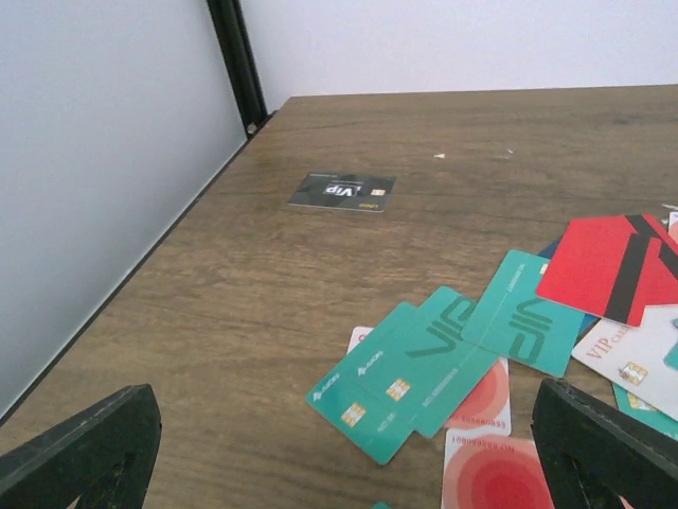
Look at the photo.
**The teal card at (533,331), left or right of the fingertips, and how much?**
right 10.3 centimetres

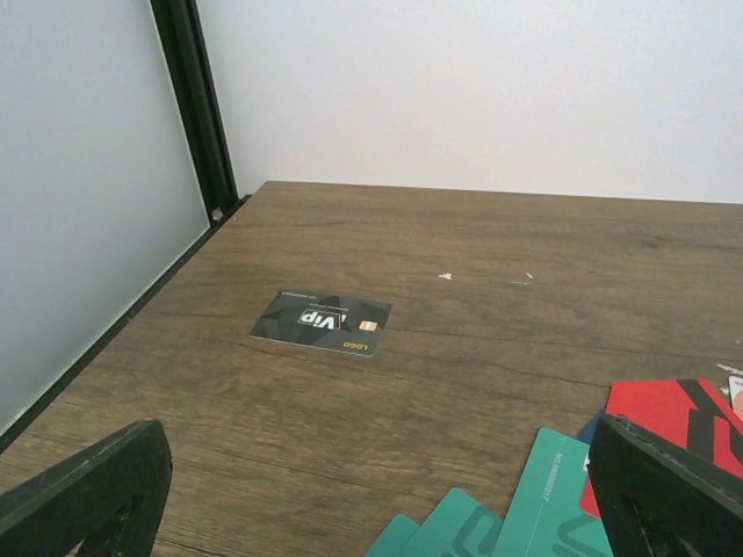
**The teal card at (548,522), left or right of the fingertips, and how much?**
right 7.2 centimetres

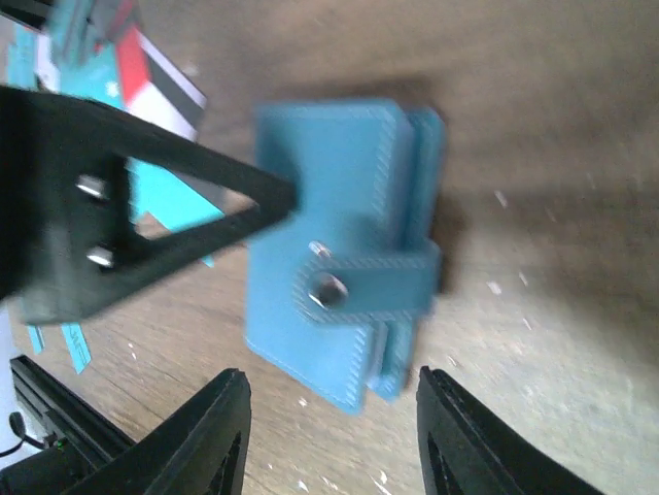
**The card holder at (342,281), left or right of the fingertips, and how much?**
right 0.2 centimetres

